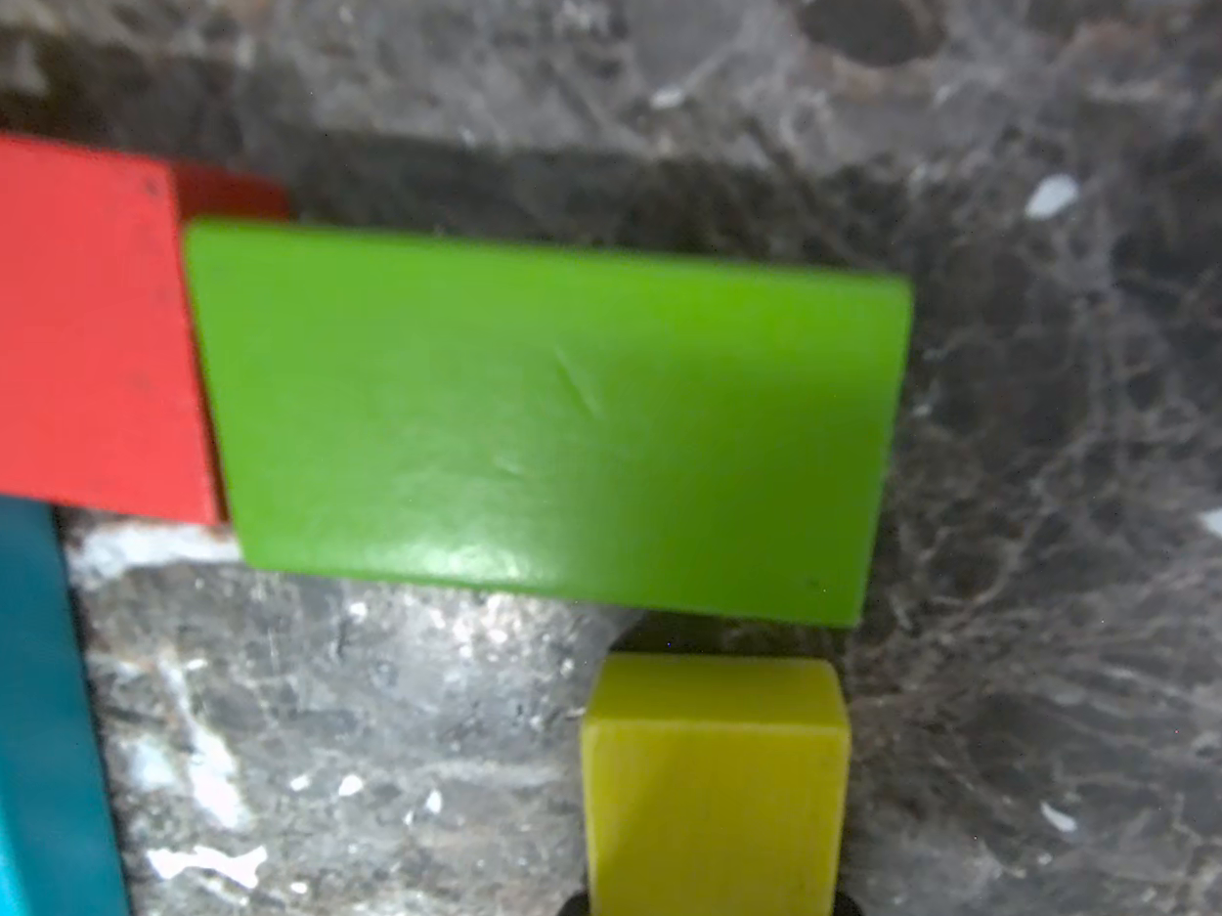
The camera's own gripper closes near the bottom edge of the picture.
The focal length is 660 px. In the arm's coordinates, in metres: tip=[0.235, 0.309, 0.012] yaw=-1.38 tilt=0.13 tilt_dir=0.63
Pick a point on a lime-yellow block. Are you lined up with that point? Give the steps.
Lime-yellow block: pixel (712, 785)
Spot straight below the gripper: (706, 914)
Error right in the picture ≈ 0.002 m
Error up in the picture ≈ 0.032 m
Picture right, in the arm's axes = (cos(yaw), sin(yaw)) = (cos(-1.38), sin(-1.38)) = (0.190, -0.982)
Picture up, in the arm's axes = (-sin(yaw), cos(yaw)) = (0.982, 0.190)
Move = error right × picture right + error up × picture up = 0.002 × (0.190, -0.982) + 0.032 × (0.982, 0.190) = (0.032, 0.004) m
New position = tip + move = (0.235, 0.309) + (0.032, 0.004) = (0.267, 0.313) m
Length of the move = √(0.032² + 0.004²) = 0.032 m
Lined up (within 0.02 m)? 0.032 ≥ 0.02, so no
